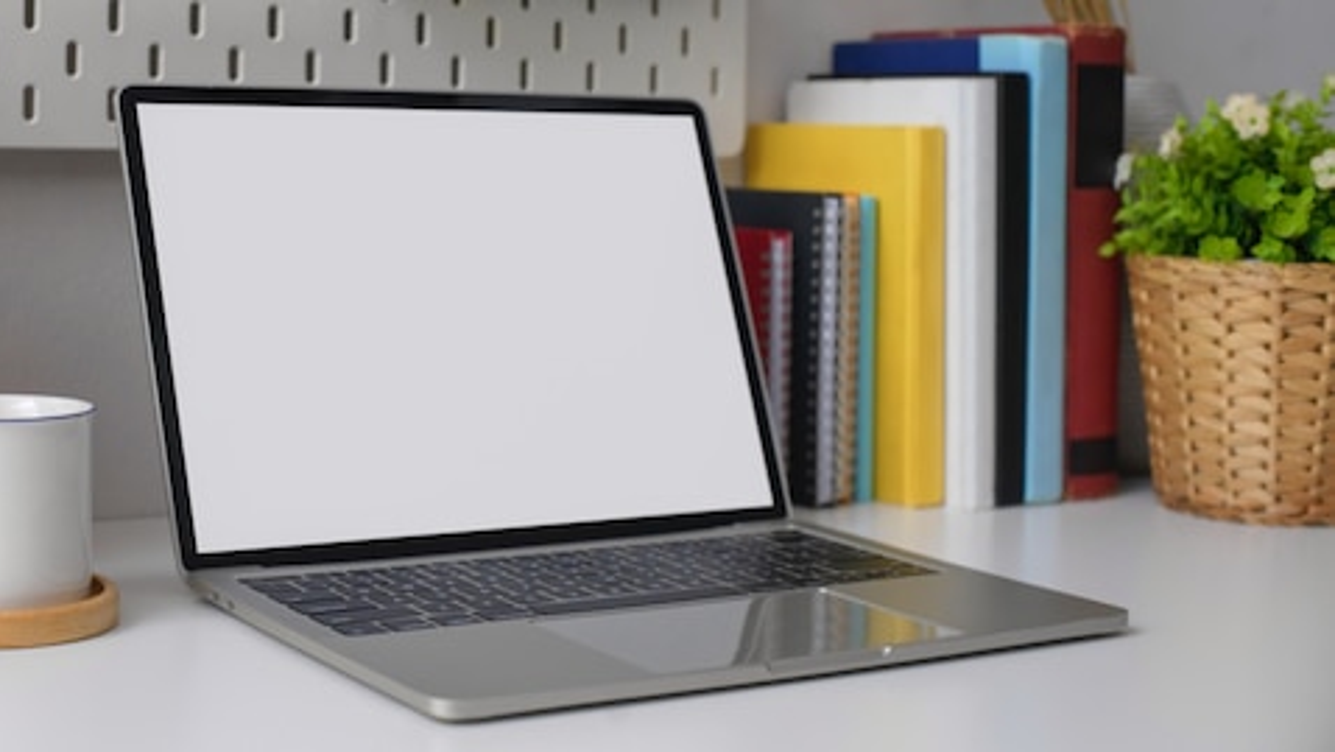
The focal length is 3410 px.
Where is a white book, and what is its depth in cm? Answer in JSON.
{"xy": [962, 244], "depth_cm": 173.7}
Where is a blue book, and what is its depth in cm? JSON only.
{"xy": [1040, 208], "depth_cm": 174.6}
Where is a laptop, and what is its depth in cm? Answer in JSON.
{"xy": [495, 406], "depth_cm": 158.8}
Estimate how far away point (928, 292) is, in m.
1.74
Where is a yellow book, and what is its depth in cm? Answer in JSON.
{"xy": [895, 278], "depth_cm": 174.8}
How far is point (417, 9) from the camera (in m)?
1.71
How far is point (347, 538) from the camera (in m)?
1.52
